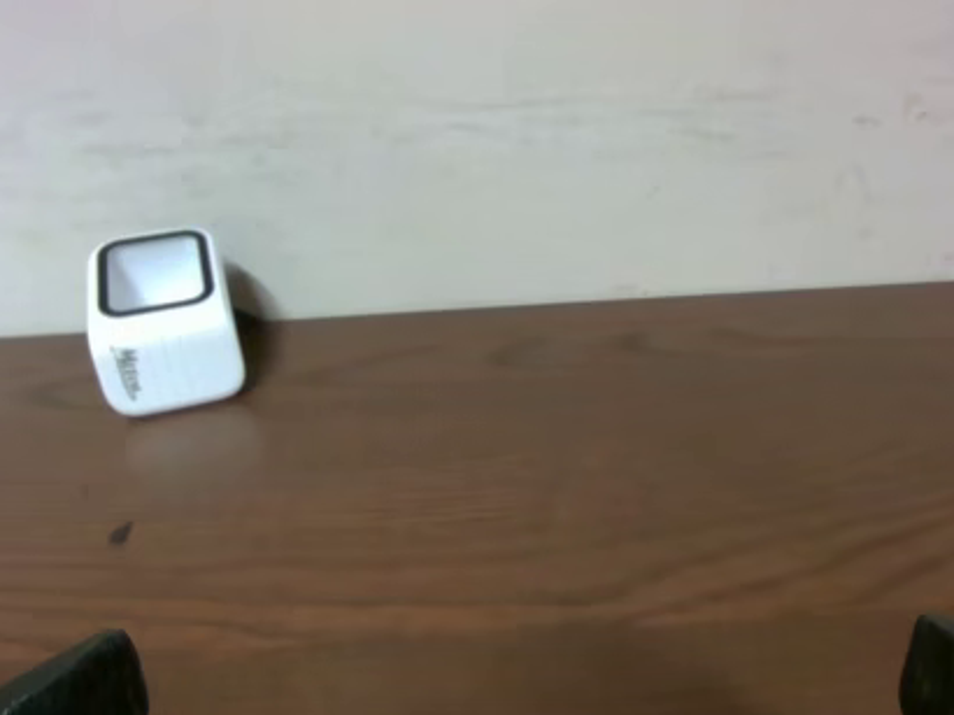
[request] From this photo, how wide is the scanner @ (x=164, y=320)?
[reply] About 3.4 inches.
